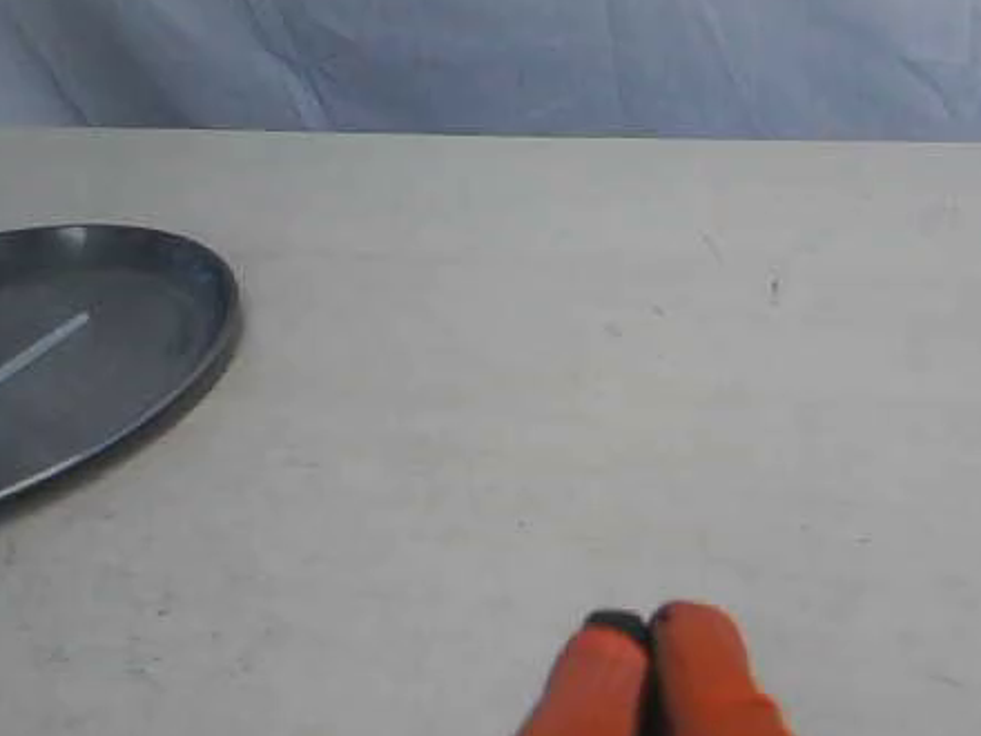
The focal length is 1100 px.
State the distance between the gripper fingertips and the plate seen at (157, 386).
~430 mm.

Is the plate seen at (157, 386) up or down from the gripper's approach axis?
Down.

